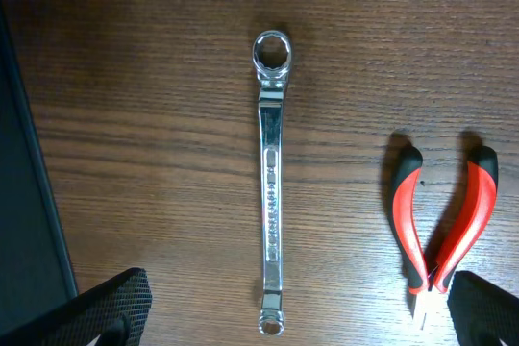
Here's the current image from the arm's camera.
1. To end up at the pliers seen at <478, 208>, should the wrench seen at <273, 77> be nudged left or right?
right
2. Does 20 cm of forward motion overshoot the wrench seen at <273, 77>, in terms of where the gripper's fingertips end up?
yep
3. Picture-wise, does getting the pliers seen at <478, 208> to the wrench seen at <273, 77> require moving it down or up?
up
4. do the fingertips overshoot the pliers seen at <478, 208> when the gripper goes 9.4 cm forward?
yep
